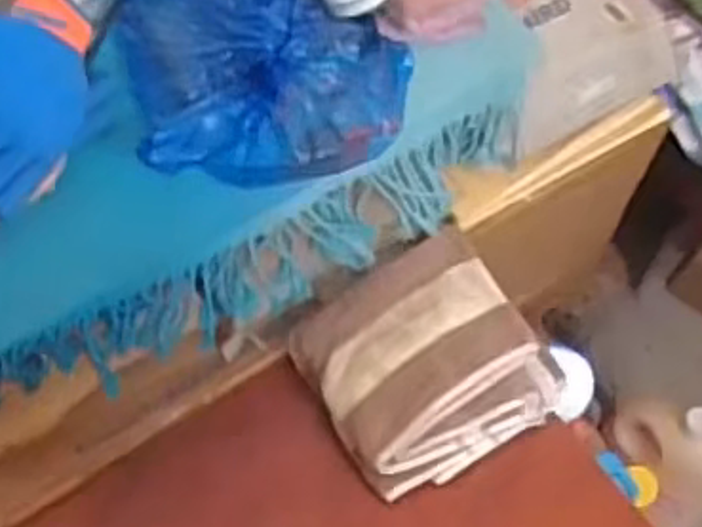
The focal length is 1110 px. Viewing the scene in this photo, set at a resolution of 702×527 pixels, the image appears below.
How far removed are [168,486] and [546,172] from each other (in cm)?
44.5

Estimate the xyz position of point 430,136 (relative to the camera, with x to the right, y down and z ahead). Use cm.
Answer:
(6.5, -10.4, 93.5)

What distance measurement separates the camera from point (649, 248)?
1.48 metres

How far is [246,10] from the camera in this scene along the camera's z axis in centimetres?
82.4

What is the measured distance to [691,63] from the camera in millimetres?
1109

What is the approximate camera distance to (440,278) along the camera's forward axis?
0.95 m

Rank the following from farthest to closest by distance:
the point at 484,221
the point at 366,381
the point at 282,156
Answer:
the point at 484,221, the point at 366,381, the point at 282,156

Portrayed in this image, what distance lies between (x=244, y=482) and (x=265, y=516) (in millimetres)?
33

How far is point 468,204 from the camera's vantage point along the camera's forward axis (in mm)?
1025

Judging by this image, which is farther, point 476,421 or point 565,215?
point 565,215

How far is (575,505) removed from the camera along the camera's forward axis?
2.971ft

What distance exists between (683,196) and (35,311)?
3.043 feet

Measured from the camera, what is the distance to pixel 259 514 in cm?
88.8

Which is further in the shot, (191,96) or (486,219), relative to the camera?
(486,219)

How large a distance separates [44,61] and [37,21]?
0.111 feet

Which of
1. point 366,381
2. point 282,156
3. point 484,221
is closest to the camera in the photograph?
point 282,156

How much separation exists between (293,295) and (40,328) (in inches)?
8.58

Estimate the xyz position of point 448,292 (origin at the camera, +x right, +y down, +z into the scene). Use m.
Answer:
(0.081, 0.025, 0.954)

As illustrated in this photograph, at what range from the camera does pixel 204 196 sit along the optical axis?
850 millimetres

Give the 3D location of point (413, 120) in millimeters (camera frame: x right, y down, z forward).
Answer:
(50, -116, 929)

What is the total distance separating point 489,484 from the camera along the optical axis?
0.91m

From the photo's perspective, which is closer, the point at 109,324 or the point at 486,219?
the point at 109,324

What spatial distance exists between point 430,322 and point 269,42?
0.908ft
